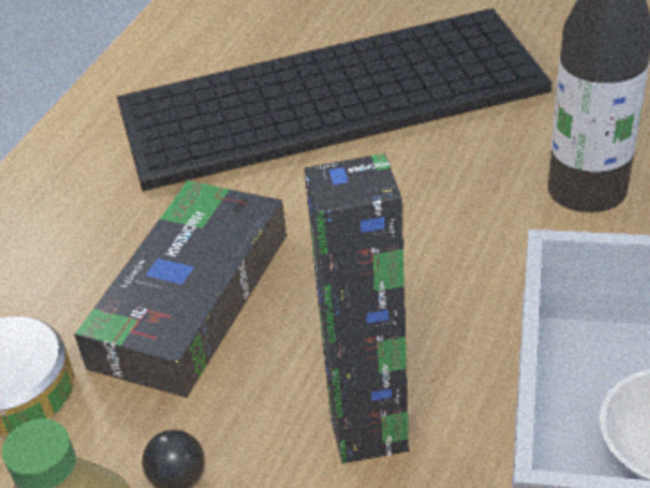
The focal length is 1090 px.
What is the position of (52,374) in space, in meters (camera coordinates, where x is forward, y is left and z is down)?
(0.711, 0.180, 0.086)

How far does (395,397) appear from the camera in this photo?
64.7 cm

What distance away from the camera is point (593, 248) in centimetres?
71.0

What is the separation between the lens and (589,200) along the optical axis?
0.83 m

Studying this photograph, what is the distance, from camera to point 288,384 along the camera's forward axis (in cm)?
73.4

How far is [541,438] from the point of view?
682 mm

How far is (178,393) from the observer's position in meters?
0.73

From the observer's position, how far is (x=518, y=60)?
968mm

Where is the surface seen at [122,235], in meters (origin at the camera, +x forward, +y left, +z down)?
(0.861, 0.160, -0.006)

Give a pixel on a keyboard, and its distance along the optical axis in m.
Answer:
(325, 97), 0.950 m

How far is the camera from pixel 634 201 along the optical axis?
2.774 ft

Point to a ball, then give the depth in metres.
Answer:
[173, 461], 0.648 metres
